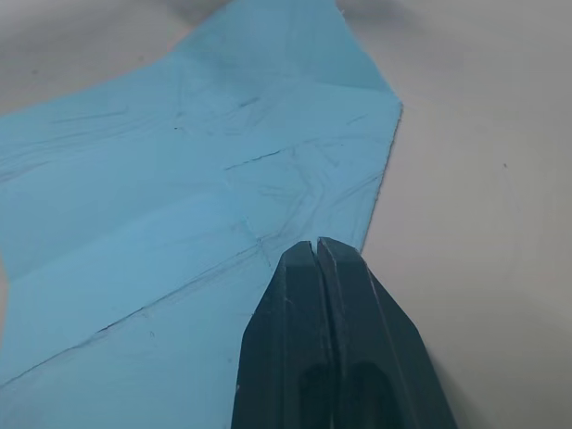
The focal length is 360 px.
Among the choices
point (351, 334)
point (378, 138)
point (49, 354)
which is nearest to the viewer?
point (351, 334)

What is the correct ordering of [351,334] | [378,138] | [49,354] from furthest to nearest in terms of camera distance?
[378,138], [49,354], [351,334]

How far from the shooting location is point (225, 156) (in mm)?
128

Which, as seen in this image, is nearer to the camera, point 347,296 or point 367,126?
point 347,296

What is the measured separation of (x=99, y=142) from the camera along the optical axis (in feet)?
0.441

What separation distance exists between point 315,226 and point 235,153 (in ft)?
0.133

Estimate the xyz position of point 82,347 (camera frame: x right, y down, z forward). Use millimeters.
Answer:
(-49, 32, 86)

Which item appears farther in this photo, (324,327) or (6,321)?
(6,321)

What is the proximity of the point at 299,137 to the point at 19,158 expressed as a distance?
0.325 feet

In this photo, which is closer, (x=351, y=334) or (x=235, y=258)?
(x=351, y=334)

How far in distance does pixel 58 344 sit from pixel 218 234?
5.0 centimetres

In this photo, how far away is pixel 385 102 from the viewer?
0.127m

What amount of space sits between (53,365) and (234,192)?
70mm

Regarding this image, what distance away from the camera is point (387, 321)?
0.065 meters

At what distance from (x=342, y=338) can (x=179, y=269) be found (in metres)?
0.056

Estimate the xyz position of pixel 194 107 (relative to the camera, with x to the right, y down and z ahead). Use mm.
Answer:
(-37, -44, 147)

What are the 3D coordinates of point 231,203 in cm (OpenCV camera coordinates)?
(-1.8, -0.4, 12.0)

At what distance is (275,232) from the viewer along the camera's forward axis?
113 mm

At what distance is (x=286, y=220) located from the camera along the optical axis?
114 millimetres

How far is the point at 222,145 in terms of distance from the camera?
0.427ft

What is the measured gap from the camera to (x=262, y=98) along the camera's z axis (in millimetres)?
135

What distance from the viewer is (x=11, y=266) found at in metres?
0.102
